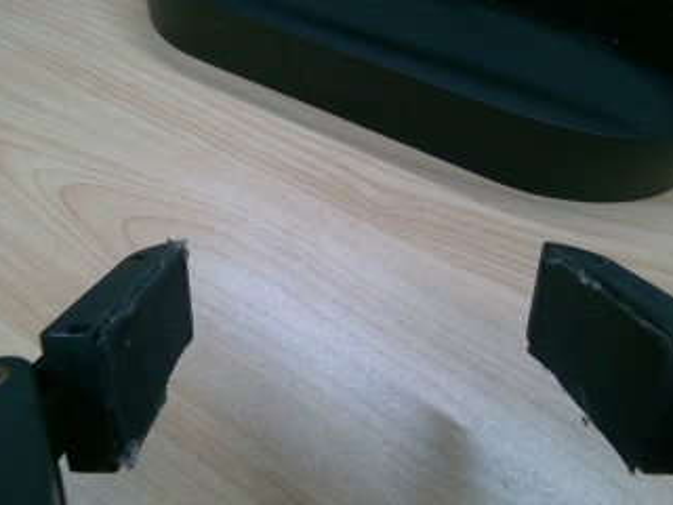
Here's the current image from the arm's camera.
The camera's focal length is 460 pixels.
Question: Estimate how far from the lens the point at [19, 116] is. (in millimeters) No need to be exact. Write numbers in words.
Answer: one hundred eighty-one millimetres

Question: Could you tell me how far apart the point at [360, 442] and the point at [345, 226] really are, in millimeters? No need to be exact. Write numbers in words.
Answer: seventy-two millimetres

Question: How far does the camera sit from the point at [301, 123], in millimeters? No need to be exact. Write numbers in words.
Answer: one hundred ninety-two millimetres

Question: Calculate the distance from the point at [116, 64] to the point at [444, 390]. (in millimeters) No need to be exact. Write numbers in words.
Answer: two hundred two millimetres

Question: Which object has the greater depth, the point at [345, 226] or the point at [116, 64]?
Answer: the point at [116, 64]

Question: Report the depth value at the point at [360, 442]. (in millimeters) No need to be exact. Write numbers in words.
Answer: one hundred thirteen millimetres

